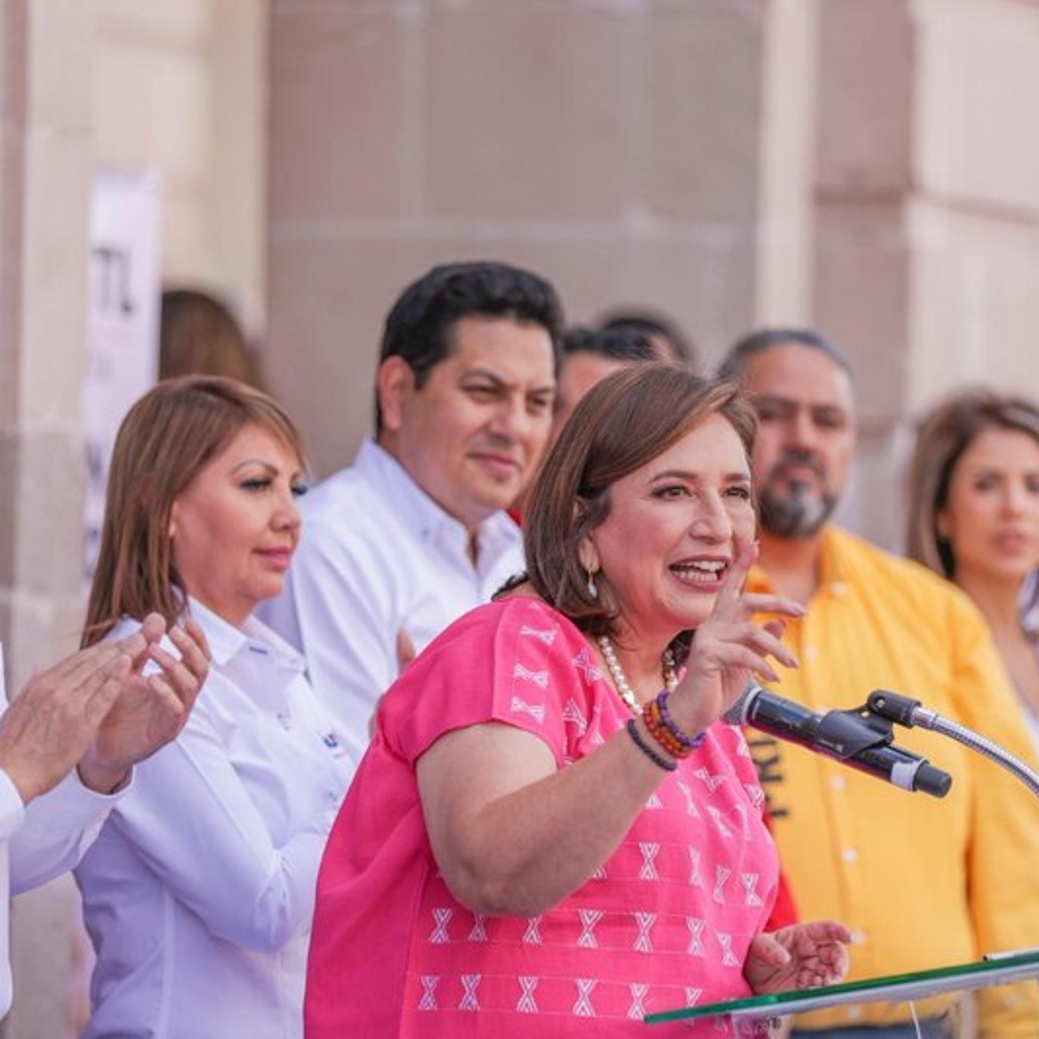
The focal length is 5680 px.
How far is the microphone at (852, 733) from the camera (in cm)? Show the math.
Edge pixels: (738, 698), (952, 782)
Physical size across the line of sight ≈ 27.0 cm
Apparent size = √((952 - 738)² + (782 - 698)²) = 230 px
Distance from the camera = focal length · physical size / apparent size = 5680 · 27.0 / 230 = 666.8 cm
